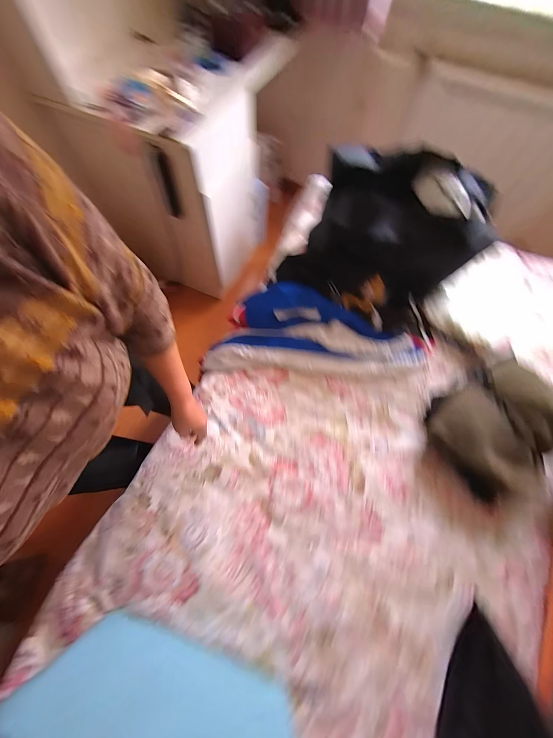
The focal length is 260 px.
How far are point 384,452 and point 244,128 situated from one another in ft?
4.064

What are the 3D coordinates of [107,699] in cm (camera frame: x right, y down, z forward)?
(-25.5, 49.8, 39.3)

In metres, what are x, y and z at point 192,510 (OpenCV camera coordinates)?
(-0.209, 0.350, 0.647)

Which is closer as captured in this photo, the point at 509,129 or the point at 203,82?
the point at 203,82

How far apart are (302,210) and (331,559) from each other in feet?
4.018

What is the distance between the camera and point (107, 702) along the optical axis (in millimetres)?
390

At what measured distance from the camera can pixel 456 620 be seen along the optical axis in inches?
24.14

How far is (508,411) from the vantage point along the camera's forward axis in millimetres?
674

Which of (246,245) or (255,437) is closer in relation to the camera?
(255,437)

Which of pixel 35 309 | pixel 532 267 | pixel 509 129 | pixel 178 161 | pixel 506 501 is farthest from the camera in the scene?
pixel 509 129

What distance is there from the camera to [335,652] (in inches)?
22.89

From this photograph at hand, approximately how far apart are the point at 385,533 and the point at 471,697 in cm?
33.2

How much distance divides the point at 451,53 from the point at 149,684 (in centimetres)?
206.0

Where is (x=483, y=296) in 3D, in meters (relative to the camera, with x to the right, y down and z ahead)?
(0.708, -0.248, 0.891)

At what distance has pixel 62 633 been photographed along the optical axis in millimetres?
568

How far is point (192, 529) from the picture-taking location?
24.82 inches

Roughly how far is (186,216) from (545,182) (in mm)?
1680

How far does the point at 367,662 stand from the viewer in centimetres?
57.9

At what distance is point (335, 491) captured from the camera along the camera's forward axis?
27.79 inches

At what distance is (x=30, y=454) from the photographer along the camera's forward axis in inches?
8.32

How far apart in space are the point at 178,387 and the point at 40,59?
3.724ft

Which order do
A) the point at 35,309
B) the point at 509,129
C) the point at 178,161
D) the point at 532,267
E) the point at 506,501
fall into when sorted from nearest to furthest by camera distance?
the point at 35,309 → the point at 506,501 → the point at 178,161 → the point at 532,267 → the point at 509,129
